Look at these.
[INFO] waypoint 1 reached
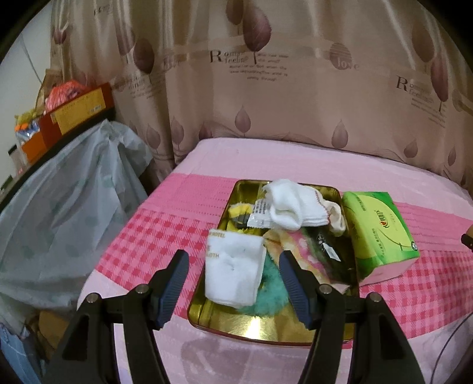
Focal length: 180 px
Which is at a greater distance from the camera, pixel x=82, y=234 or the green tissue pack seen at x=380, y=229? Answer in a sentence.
Pixel x=82, y=234 is the farther one.
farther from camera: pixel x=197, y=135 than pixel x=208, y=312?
Yes.
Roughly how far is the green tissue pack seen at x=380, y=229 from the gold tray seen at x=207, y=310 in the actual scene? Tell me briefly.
9.4 in or so.
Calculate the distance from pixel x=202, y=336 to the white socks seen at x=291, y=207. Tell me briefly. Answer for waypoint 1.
Close to 7.1 in.
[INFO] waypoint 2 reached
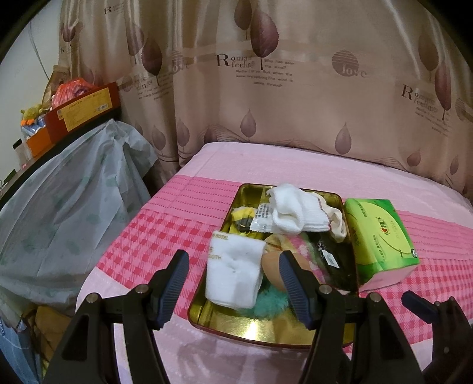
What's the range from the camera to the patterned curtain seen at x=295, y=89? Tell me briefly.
15.1 in from the camera.
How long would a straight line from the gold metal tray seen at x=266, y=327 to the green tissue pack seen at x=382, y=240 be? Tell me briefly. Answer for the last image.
About 7.0 in apart.
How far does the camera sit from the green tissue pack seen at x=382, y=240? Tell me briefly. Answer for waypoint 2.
6.7 in or so.
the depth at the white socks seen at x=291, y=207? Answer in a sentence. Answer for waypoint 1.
It's about 7.1 in away.
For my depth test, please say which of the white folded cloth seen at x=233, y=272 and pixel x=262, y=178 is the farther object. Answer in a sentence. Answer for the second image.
Pixel x=262, y=178 sits farther back.
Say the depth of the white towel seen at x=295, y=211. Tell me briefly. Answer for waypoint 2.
Approximately 7.2 in.
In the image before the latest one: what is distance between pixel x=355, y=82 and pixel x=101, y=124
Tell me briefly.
Estimated: 34.9 in.
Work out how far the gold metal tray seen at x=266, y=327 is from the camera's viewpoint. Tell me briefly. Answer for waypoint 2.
6.7 in, roughly.
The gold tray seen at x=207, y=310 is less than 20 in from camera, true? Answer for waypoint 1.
Yes.
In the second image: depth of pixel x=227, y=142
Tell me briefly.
About 22.7 in from the camera.
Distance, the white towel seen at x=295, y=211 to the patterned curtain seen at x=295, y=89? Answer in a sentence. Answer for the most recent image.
I get 14.9 in.
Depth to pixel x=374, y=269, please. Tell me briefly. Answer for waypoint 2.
Approximately 5.8 in.
